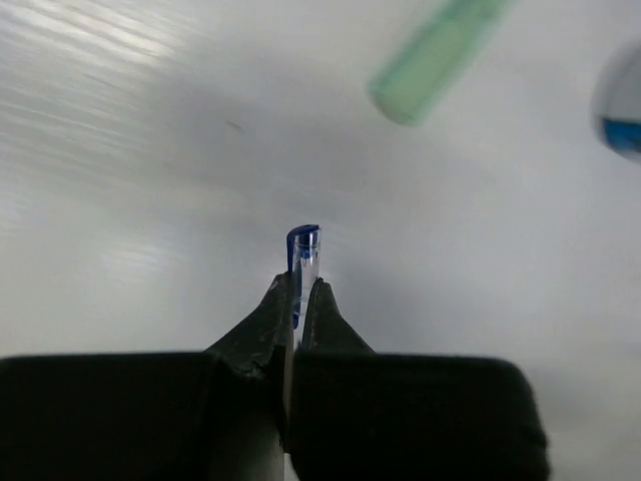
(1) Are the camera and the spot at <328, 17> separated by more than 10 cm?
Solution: yes
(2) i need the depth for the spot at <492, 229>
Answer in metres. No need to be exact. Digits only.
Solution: 0.24
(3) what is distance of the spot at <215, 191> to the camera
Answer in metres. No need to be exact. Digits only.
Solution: 0.18
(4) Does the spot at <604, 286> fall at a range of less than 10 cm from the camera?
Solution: no
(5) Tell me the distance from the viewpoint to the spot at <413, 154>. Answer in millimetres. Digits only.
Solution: 204
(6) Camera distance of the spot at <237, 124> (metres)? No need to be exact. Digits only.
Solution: 0.17
